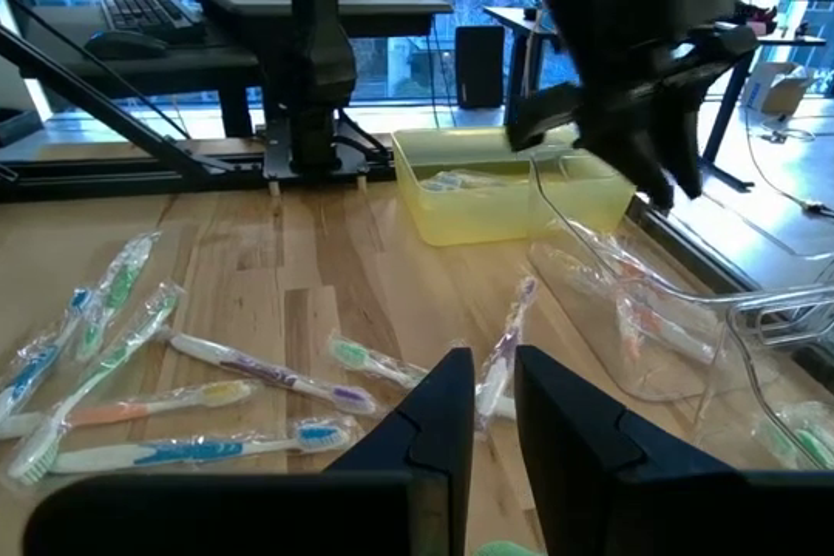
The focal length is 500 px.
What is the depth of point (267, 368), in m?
0.36
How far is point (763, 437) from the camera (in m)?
0.34
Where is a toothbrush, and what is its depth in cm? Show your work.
Pixel: (317, 437)
Opposite edges: (55, 462), (349, 435)
Span in the image = √((349 - 55)² + (462 - 435)²) = 295 px
True span ≈ 17.1 cm
Depth = focal length · true span / span in the image = 500 · 17.1 / 295 = 29.0 cm
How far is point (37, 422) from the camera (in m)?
0.31
